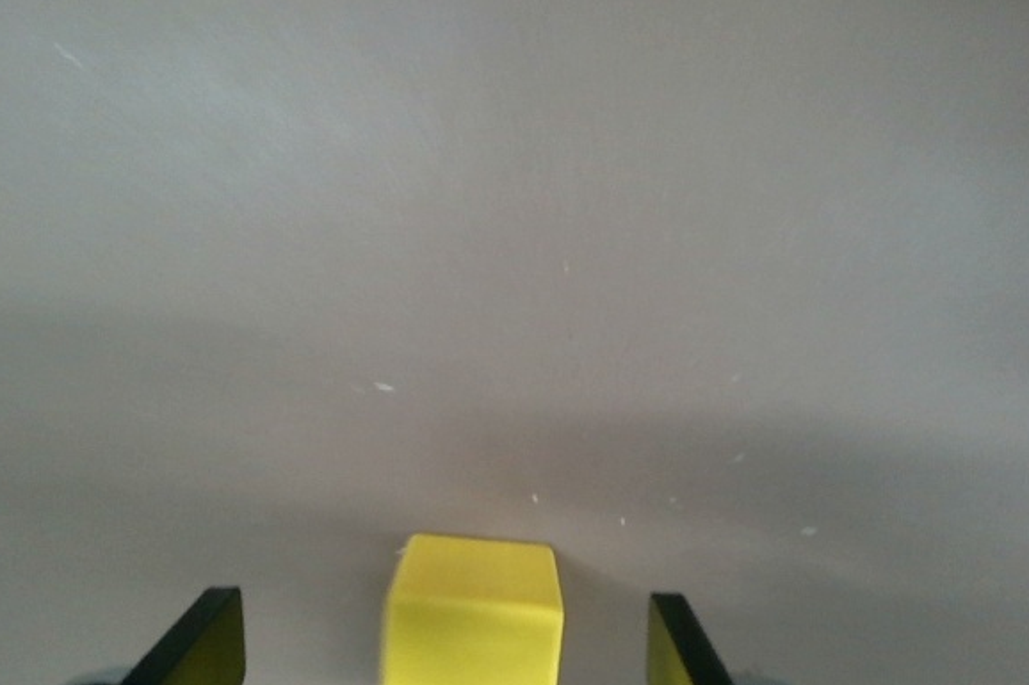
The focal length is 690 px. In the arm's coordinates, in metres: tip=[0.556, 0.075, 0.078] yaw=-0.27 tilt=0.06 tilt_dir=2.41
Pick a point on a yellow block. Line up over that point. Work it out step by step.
Yellow block: at (476, 609)
Spot straight below the gripper: (476, 510)
Offset right in the picture: about 0.003 m
Offset up in the picture: about -0.015 m
Picture right, in the arm's axes = (cos(yaw), sin(yaw)) = (cos(-0.27), sin(-0.27)) = (0.964, -0.267)
Picture up, in the arm's axes = (-sin(yaw), cos(yaw)) = (0.267, 0.964)
Move = offset right * picture right + offset up * picture up = 0.003 * (0.964, -0.267) + (-0.015) * (0.267, 0.964) = (-0.001, -0.015) m
Target = tip + move = (0.556, 0.075) + (-0.001, -0.015) = (0.555, 0.060) m
Distance to move = sqrt((-0.001)^2 + (-0.015)^2) = 0.015 m
Already lined up (within 0.02 m)? 0.015 < 0.02, so yes
